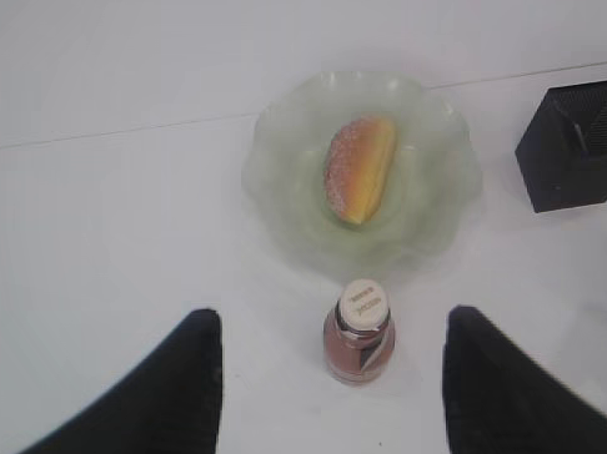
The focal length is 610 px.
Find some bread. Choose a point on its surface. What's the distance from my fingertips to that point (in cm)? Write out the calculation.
Where the fingertips would meet: pixel (333, 352), depth ≈ 12.0 cm
Bread: pixel (364, 145), depth ≈ 56.7 cm
Ahead = object depth - fingertip depth = 56.7 - 12.0 = 44.7 cm
Right of the fingertips ≈ 3.6 cm
Down from the fingertips ≈ -7.4 cm
Distance = √(ahead² + right² + down²) = √(44.7² + 3.6² + (-7.4)²) = 45.5 cm
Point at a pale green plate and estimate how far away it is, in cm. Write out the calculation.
Position in the image: (436, 176)
Opposite edges: (269, 227), (460, 115)
Span in the image = √((460 - 269)² + (227 - 115)²) = 221 px
Real span ≈ 21.3 cm
Depth = focal length · real span / span in the image = 610 · 21.3 / 221 = 58.8 cm
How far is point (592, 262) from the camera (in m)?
0.575
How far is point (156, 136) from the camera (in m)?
0.649
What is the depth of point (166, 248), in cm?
59.1
